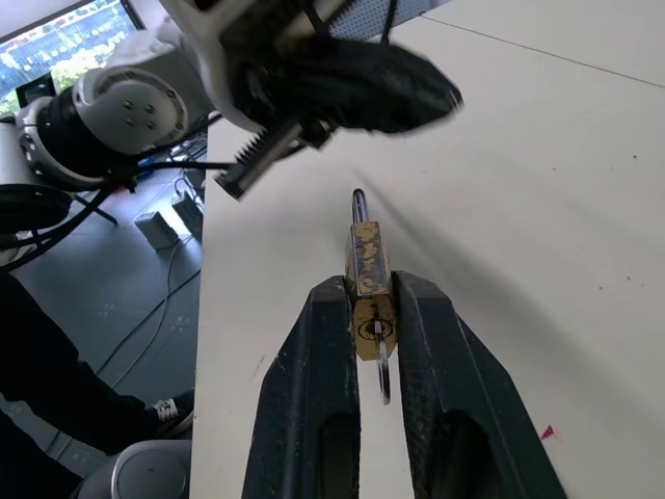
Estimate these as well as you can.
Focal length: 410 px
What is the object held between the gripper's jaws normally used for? It is used to lock things such as doors, lockers or chests.
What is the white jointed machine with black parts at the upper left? A robot arm
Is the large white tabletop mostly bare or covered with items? Mostly bare
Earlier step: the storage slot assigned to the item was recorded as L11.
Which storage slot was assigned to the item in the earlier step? The item was assigned to storage slot L11.
Compute the depth of the spot at <554, 162> in camera coordinates. Say it as you would aloud. eleven inches
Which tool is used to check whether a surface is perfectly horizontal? A spirit level
